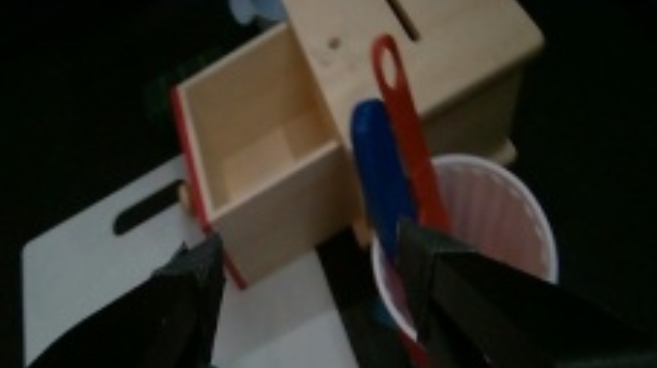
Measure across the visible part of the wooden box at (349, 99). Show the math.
Physical size ≈ 26.4 cm
Endpoints: (192, 191), (515, 3)
Size in pixels = √((515 − 192)² + (191 − 3)²) = 374 px
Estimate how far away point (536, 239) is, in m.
0.27
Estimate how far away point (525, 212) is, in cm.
27.5
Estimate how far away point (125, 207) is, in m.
0.49
